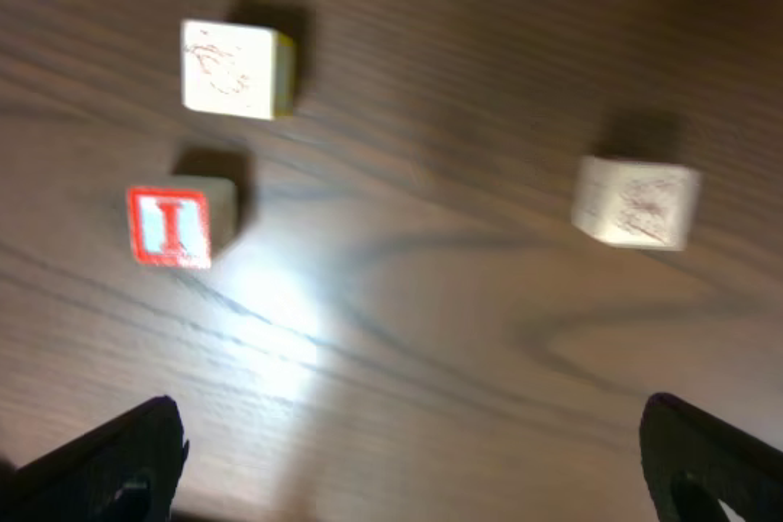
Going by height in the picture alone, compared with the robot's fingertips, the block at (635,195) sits higher.
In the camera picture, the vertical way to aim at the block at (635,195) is up.
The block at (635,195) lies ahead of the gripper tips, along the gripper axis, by 96 mm.
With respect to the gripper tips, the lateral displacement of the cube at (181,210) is 84 mm left.
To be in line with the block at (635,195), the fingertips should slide 85 mm right.
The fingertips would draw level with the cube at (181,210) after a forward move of 95 mm.
